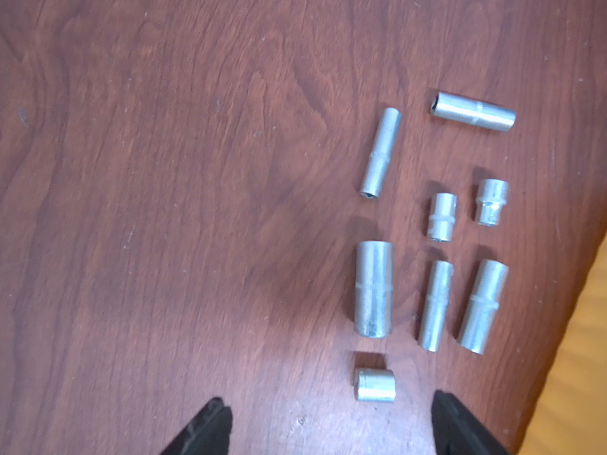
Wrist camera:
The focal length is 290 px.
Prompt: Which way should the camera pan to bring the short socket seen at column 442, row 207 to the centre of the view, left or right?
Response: Right

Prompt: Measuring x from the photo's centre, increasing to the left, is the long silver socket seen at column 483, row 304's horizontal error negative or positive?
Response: Negative

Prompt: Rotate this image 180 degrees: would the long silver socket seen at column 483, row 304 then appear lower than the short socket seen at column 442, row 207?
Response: No

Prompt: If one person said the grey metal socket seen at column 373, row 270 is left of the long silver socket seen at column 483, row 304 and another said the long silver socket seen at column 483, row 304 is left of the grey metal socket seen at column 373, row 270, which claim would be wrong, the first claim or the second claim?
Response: The second claim

